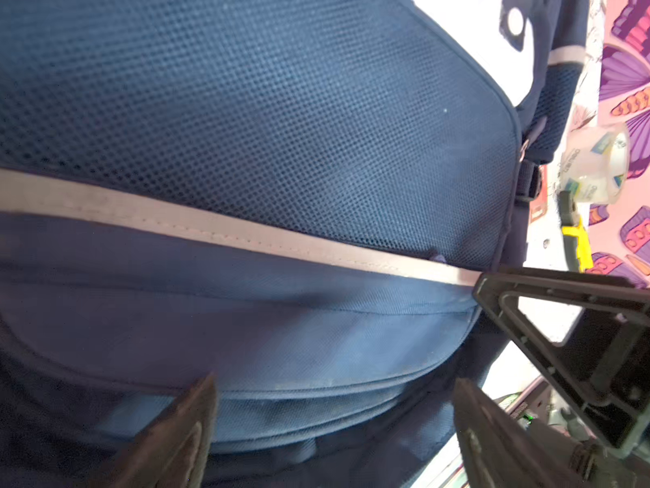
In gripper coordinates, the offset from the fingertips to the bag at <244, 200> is 3 cm to the left, 6 cm up and 3 cm forward.
